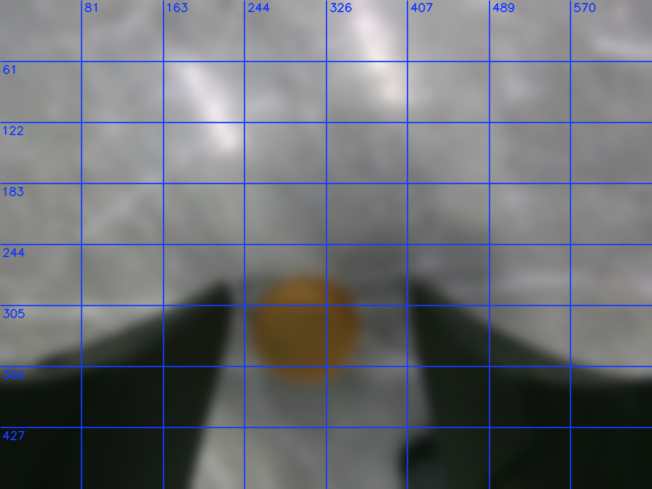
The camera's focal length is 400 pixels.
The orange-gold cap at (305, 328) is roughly 4.0 cm across.
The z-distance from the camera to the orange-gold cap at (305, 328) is 14.7 cm.
